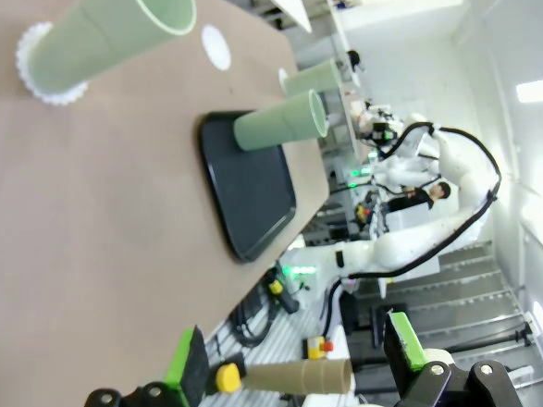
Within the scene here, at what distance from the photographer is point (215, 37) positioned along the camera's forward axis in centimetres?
61.8

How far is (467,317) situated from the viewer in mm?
3668

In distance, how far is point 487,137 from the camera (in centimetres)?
384.1

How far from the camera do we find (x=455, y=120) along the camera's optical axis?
13.080 feet

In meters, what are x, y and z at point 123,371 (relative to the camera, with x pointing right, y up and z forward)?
(-0.155, -0.176, 0.300)

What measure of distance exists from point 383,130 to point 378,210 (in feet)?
4.791

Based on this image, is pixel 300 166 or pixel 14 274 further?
pixel 300 166

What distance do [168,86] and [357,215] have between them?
6.648ft

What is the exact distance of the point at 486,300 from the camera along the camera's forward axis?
378.0cm

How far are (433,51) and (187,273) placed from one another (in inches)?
182.65

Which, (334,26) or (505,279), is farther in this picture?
(505,279)

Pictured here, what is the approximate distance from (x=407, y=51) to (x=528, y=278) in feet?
11.196

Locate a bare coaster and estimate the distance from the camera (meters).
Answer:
(216, 46), 0.619 meters

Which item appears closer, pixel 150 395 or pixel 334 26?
pixel 150 395

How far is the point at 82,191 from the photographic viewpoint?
0.303 m

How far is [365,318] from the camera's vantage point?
3390 millimetres

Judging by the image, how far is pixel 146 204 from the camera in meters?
0.387

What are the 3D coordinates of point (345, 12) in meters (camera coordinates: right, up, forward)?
(0.863, 2.226, 3.435)
